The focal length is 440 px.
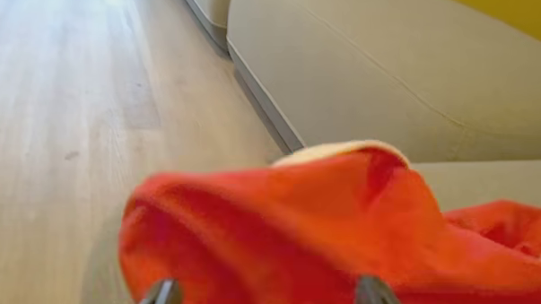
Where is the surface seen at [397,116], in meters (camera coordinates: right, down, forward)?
(0.192, -0.051, 0.691)

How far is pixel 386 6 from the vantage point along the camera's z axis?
3.409ft

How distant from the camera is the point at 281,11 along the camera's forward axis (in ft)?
3.716

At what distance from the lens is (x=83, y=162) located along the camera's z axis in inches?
39.62

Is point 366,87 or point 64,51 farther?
point 64,51

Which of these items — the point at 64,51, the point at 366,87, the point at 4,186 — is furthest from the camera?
the point at 64,51

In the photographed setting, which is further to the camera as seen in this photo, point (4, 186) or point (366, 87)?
point (4, 186)

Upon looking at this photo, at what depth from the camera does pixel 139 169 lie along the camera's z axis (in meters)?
1.011

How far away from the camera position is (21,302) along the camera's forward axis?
2.132ft

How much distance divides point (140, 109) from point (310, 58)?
1.815 ft

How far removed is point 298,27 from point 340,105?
0.912 feet

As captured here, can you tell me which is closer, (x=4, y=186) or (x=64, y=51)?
(x=4, y=186)

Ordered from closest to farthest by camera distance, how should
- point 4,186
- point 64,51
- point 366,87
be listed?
1. point 366,87
2. point 4,186
3. point 64,51

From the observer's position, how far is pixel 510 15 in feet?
4.203

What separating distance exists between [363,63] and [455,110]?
20.8 centimetres

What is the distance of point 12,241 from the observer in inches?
29.90

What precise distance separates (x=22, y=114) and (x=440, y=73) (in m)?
1.004

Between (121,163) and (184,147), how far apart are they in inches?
6.44

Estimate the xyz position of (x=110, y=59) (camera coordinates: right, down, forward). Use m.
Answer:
(-0.542, -0.307, 1.566)

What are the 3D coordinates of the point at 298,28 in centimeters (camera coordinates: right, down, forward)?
(6.1, -26.6, 103.1)

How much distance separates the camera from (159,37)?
1841 mm

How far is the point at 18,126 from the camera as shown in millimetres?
1101

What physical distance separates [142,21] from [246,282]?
1970 mm
